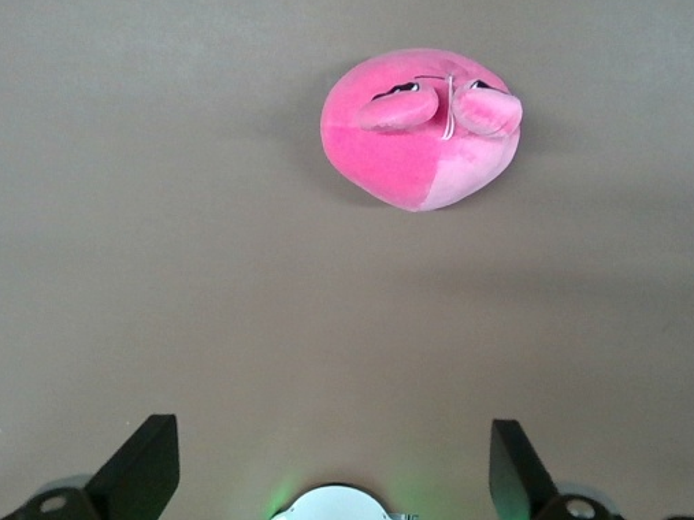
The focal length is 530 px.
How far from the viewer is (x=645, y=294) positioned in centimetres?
60.1

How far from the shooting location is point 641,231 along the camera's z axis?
58.1 cm

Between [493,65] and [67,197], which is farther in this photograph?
[67,197]

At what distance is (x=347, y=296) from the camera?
634 millimetres

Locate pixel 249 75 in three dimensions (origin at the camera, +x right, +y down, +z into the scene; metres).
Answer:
(-0.104, -0.198, 0.571)

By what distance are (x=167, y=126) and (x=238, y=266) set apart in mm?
176

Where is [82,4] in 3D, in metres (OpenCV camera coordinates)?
(-0.280, -0.271, 0.565)

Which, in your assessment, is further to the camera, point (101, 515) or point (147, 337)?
point (147, 337)

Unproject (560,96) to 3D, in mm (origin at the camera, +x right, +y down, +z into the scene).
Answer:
(226, -173, 548)

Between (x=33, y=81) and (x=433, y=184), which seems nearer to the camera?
(x=433, y=184)

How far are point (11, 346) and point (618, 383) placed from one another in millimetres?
765

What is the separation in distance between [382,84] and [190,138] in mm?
261

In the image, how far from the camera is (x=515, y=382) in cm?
64.7

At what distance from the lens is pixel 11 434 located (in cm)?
73.4

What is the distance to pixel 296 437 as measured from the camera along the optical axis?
2.287ft

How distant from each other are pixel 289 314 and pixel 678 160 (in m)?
0.47

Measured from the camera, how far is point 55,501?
109mm

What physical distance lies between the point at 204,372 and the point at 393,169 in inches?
15.23

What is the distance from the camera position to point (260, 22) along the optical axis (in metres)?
0.56

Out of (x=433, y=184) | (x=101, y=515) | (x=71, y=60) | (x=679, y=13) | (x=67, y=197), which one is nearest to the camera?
(x=101, y=515)

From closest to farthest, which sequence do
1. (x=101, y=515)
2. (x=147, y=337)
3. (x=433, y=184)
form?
1. (x=101, y=515)
2. (x=433, y=184)
3. (x=147, y=337)

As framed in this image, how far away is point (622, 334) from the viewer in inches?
24.28

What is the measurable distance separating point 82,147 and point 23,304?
221 millimetres
